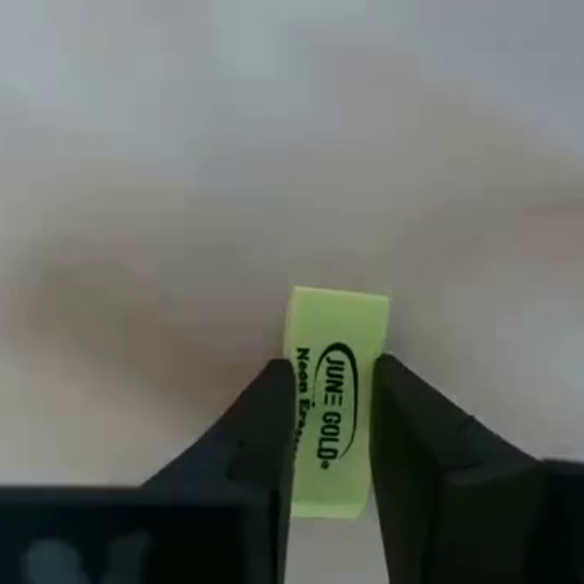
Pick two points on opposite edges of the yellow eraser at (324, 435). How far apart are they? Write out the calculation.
True size ≈ 4.8 cm
Endpoints: (315, 517), (341, 290)
Size in pixels = √((341 - 315)² + (517 - 290)²) = 228 px
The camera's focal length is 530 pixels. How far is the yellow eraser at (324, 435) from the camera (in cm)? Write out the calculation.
Distance = focal length × true size / size in pixels = 530 × 4.8 / 228 = 11.2 cm
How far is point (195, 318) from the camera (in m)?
0.116
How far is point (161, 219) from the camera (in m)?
0.113
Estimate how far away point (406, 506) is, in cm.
8.0
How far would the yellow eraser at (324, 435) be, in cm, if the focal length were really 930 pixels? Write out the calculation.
Distance = focal length × true size / size in pixels = 930 × 4.8 / 228 = 19.6 cm
